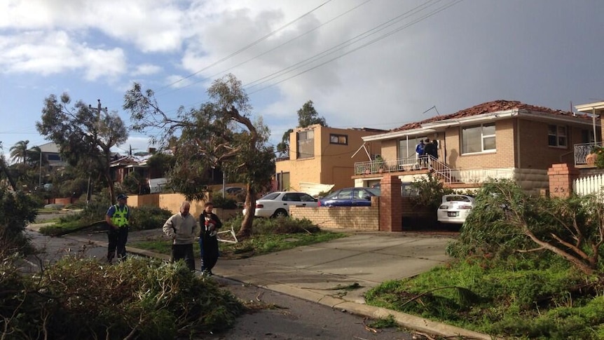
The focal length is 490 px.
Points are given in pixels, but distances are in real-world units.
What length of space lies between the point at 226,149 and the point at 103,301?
34.1 feet

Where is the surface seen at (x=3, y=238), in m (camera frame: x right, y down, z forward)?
(-6.02, 1.38, 9.96)

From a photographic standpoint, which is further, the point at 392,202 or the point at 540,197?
the point at 392,202

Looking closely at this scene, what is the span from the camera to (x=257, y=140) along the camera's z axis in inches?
598

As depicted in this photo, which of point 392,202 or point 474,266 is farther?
point 392,202

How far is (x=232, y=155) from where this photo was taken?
50.6 feet

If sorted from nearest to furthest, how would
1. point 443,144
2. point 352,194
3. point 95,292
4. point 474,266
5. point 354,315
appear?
1. point 95,292
2. point 354,315
3. point 474,266
4. point 352,194
5. point 443,144

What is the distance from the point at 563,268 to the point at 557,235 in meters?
0.99

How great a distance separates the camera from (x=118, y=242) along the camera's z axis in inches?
433

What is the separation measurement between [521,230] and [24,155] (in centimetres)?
7041

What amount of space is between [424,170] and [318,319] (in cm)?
1880

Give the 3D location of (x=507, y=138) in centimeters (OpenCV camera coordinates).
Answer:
(922, -141, 2216)

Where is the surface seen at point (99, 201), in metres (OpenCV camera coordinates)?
(-11.80, 1.84, 28.84)

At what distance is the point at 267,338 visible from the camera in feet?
18.8

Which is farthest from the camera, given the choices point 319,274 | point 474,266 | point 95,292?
point 319,274

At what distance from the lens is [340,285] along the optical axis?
28.2 feet

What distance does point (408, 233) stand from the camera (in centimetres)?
1536

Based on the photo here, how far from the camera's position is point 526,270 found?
301 inches

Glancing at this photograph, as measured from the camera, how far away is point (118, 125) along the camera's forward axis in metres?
28.5

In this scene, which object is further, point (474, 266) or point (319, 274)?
point (319, 274)

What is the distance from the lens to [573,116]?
945 inches

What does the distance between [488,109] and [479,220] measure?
16085 mm

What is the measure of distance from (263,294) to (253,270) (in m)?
2.31
